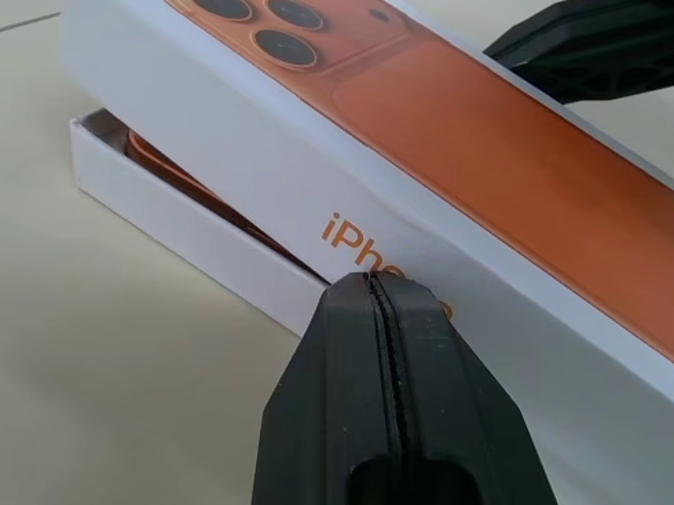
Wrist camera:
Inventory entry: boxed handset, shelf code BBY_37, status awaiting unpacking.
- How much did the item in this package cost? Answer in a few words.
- Can't tell from the photo.
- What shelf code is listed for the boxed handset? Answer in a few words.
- BBY_37
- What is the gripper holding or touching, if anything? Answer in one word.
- Lid
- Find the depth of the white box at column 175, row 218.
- around 134 mm
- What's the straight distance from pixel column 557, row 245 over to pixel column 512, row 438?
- around 53 mm
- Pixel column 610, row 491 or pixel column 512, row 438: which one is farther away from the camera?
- pixel column 610, row 491
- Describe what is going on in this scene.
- A white iPhone box with an orange phone pictured on top sits partly open on a pale surface, its lid tilted over the base. Something orange can be seen inside the base. Black gripper fingers are at the bottom of the view and another black piece is at the upper right.
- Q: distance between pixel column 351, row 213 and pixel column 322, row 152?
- around 13 mm
